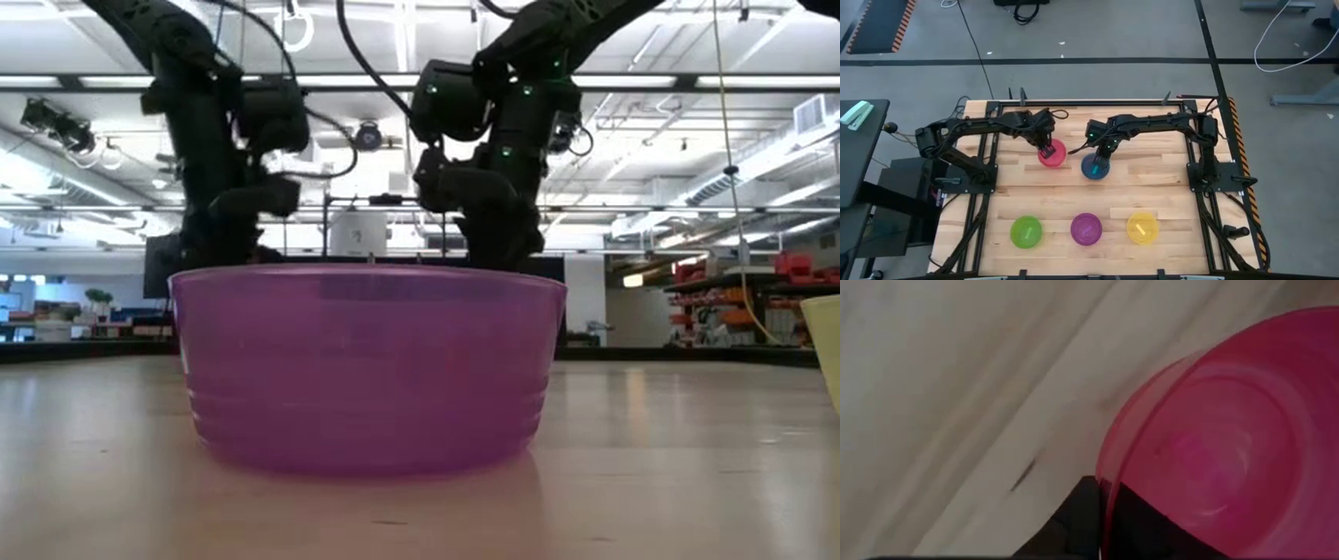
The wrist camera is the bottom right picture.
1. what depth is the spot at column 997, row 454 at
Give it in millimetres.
Depth: 176 mm.
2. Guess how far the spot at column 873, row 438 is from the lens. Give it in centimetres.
Approximately 17.0 cm.
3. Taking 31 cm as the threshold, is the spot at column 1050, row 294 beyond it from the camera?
Nope.
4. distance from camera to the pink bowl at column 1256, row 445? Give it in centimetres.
Maybe 14.4 cm.
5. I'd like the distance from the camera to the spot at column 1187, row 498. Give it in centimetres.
That's 14.4 cm.
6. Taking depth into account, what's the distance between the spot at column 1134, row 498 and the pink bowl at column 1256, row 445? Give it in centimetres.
About 8.4 cm apart.
